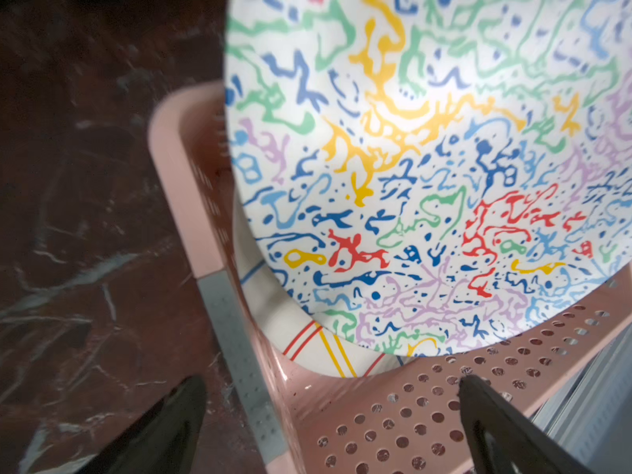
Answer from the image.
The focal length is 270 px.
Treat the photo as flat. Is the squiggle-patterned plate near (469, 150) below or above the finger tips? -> above
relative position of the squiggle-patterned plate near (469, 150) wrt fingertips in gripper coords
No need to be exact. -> right by 61 mm, up by 67 mm, forward by 57 mm
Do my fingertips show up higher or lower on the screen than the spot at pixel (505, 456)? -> higher
